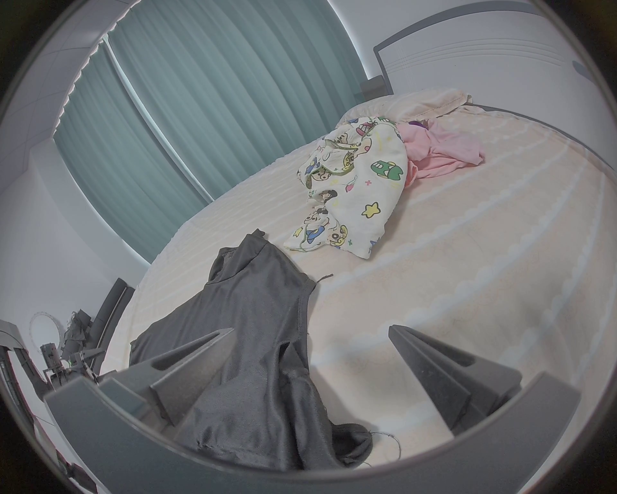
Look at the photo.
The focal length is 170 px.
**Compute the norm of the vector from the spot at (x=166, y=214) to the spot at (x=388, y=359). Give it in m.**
Somewhere around 2.18 m.

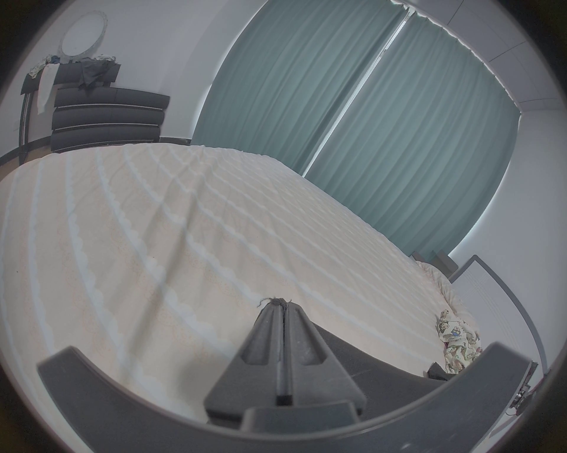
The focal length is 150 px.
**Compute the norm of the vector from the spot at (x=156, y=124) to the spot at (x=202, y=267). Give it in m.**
Somewhere around 2.02 m.

